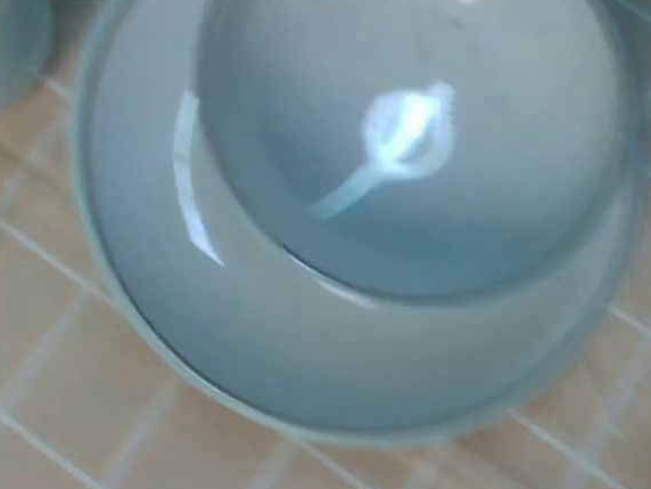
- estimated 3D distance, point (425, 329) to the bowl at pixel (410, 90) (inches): 3.2
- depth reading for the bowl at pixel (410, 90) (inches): 13.4
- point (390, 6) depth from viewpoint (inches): 13.6
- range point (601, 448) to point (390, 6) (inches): 6.3
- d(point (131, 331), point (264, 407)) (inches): 2.1
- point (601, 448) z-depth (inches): 12.5
